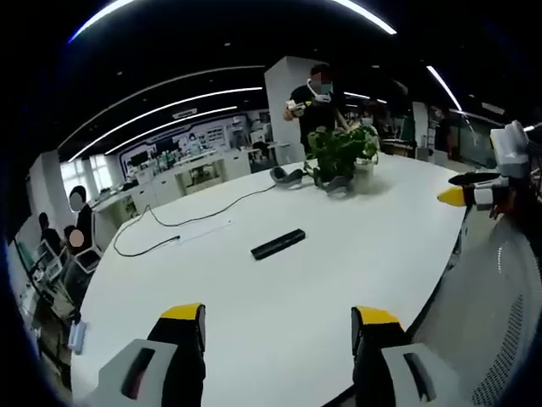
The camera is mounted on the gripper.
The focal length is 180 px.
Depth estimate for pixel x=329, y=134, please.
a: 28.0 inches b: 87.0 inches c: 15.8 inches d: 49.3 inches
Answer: a
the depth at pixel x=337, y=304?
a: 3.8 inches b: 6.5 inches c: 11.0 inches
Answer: c
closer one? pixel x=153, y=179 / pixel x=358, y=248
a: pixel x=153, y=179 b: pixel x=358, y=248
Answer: b
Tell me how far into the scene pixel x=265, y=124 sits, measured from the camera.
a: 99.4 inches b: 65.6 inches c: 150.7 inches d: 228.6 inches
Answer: c
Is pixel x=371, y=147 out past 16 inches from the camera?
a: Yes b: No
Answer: a
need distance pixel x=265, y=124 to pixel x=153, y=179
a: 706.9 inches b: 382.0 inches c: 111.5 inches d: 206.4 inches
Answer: c
